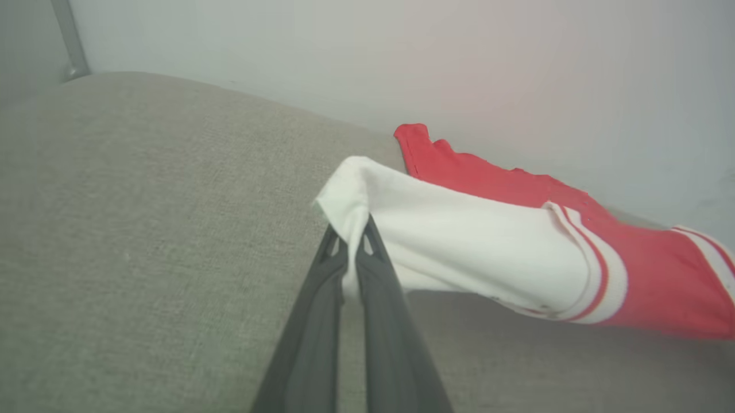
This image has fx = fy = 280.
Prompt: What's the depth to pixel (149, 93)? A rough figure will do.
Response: Pixel (149, 93) has a depth from the camera of 298mm.

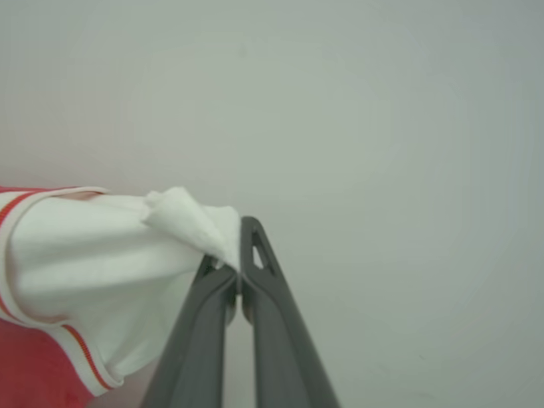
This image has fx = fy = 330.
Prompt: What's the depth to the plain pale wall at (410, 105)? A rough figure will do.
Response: The plain pale wall at (410, 105) has a depth from the camera of 226mm.

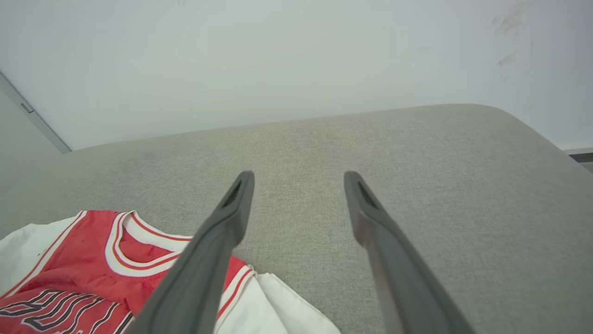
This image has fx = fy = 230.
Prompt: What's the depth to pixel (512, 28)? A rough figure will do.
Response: Pixel (512, 28) has a depth from the camera of 482mm.

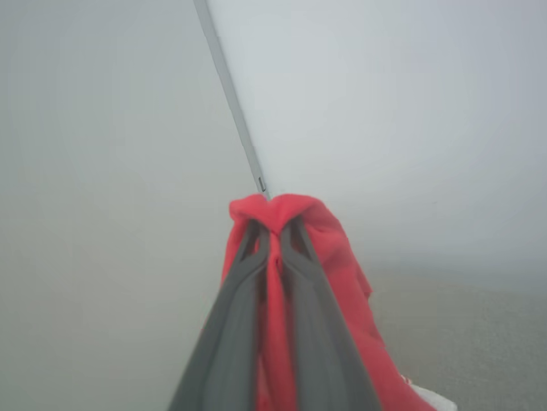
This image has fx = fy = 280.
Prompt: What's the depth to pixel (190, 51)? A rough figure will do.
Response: Pixel (190, 51) has a depth from the camera of 512mm.

